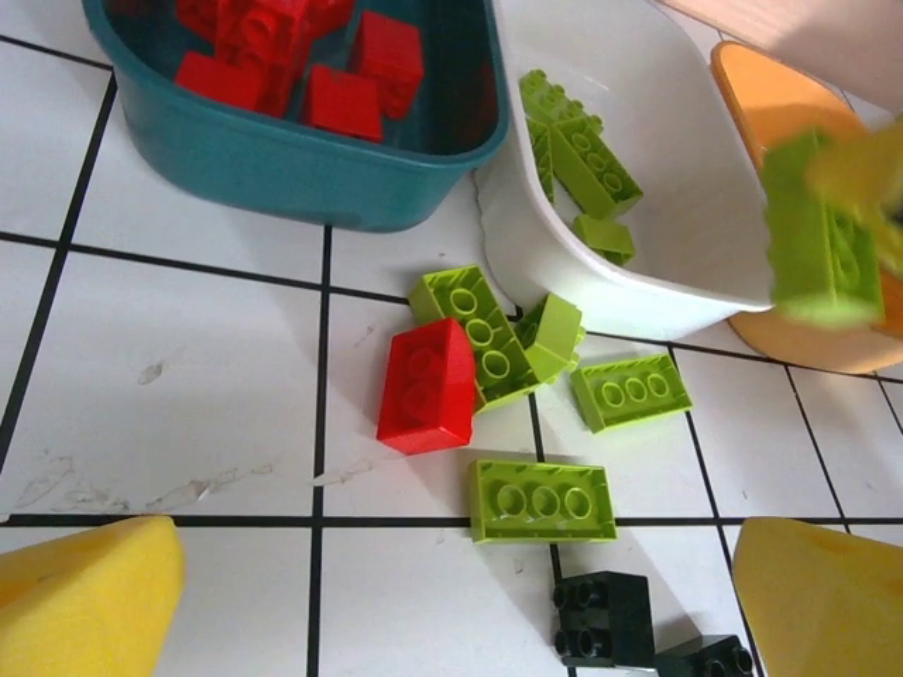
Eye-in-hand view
### For the part of the dark teal tray at <230, 155> to be deleted by the crop, which half of the frame should be trimmed off, right or left?
left

### Say the orange tray at <772, 102> is blown rightward. Does it drift toward the edge or the middle of the image?
the edge

### The orange tray at <772, 102> never gets reached by a sideways scan starting at the image centre if the scan goes which way, right or left?
left

### Which vertical rule-of-thirds line is the dark teal tray at <230, 155> farther from: right or left?
right

